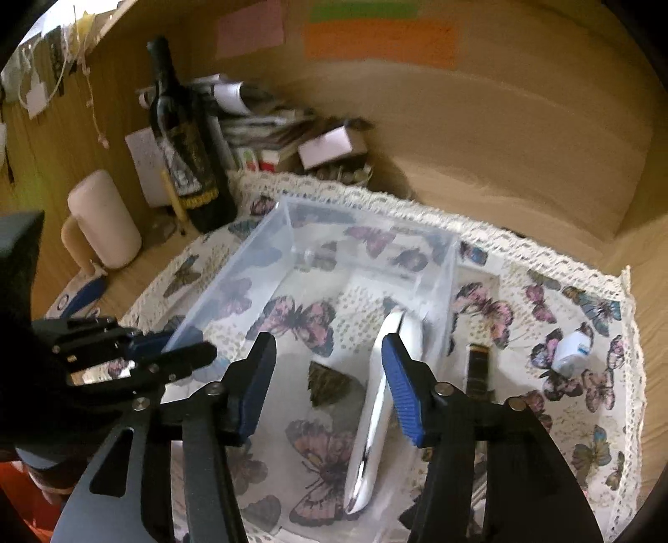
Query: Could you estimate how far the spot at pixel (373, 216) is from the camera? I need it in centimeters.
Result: Depth: 20.6 centimeters.
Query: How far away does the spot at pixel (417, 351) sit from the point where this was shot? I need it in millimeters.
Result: I'd say 163 millimeters.
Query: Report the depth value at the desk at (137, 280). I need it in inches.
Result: It's about 11.7 inches away.
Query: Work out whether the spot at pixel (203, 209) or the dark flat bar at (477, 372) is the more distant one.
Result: The farther one is the spot at pixel (203, 209).
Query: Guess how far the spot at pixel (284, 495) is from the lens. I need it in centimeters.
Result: Roughly 13.2 centimeters.
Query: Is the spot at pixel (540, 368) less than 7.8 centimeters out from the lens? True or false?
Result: false
